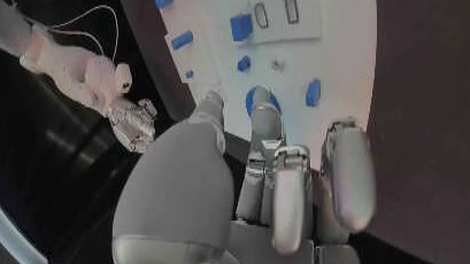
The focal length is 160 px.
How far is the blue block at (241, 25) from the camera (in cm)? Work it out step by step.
Real size ≈ 2.5 cm
Endpoints: (241, 14), (241, 40)
Apparent size = 40 - 14 = 26 px
Distance = focal length × real size / apparent size = 160 × 2.5 / 26 = 15.4 cm
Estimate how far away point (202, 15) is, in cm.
22.1
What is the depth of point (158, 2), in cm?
23.6
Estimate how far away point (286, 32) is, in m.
0.14
